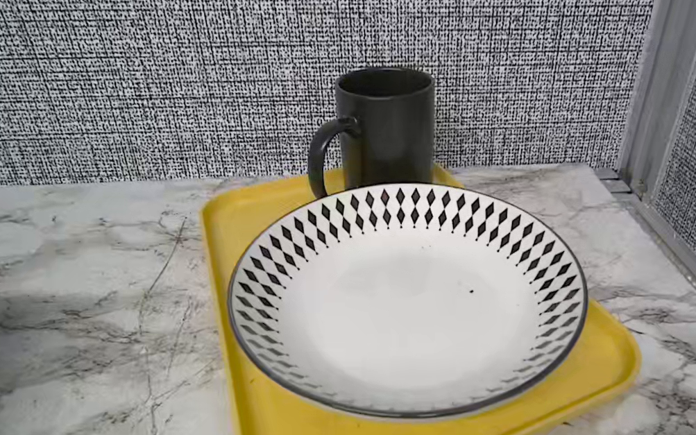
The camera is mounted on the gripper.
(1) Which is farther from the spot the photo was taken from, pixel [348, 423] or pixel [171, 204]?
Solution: pixel [171, 204]
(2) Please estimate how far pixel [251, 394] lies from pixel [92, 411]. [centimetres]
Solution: 8.5 centimetres
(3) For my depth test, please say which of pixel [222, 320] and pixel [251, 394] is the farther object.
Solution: pixel [222, 320]
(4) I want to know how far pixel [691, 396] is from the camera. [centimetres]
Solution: 22.2 centimetres
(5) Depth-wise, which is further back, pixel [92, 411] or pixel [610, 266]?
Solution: pixel [610, 266]
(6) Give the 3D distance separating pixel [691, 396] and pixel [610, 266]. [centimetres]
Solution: 11.7 centimetres
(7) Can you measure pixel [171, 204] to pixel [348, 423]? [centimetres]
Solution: 29.8 centimetres
